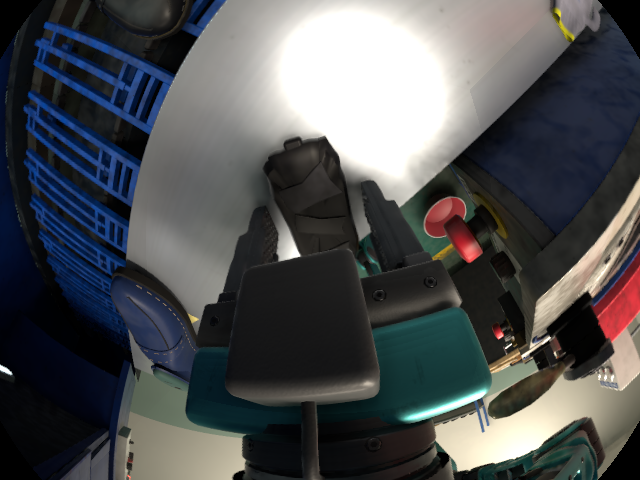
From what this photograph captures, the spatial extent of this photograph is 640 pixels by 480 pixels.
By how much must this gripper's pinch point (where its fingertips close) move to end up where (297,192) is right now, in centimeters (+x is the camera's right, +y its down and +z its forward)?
(-1.2, -0.7, -2.2)

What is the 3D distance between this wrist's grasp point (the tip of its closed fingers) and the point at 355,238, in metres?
0.036

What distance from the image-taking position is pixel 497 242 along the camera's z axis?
7.72 inches

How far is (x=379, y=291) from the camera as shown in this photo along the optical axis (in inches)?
2.69

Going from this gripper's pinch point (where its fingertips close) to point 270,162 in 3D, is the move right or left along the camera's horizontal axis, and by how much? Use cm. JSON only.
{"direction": "left", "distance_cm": 2.7}

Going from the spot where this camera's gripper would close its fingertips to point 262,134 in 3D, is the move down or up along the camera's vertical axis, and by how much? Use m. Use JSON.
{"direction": "up", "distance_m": 0.042}

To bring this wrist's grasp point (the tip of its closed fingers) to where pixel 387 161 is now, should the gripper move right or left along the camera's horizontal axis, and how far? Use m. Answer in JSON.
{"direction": "right", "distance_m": 0.047}

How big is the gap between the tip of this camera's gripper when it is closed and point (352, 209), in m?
0.027

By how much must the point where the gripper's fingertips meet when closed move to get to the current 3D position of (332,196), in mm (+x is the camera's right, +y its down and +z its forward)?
(10, -6, -17)

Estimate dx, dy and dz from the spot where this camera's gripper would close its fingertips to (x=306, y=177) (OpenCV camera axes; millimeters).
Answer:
(-6, -15, -28)

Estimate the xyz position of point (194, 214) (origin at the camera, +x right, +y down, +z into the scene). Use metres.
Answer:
(-0.098, -0.020, 0.154)

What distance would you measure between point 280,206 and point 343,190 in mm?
41

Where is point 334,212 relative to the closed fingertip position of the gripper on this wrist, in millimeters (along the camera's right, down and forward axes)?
(12, 3, -8)

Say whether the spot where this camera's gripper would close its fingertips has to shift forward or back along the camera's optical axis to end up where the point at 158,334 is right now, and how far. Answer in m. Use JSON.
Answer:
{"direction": "forward", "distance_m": 0.040}

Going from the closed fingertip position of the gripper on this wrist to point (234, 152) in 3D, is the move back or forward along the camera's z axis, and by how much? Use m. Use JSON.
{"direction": "back", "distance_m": 0.031}

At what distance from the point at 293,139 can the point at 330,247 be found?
0.280 feet

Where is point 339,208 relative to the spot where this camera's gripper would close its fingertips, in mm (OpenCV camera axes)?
(15, 1, -10)

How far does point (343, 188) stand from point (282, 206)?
4.1cm

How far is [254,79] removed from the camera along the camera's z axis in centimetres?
9.8

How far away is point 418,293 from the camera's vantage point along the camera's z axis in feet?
0.210
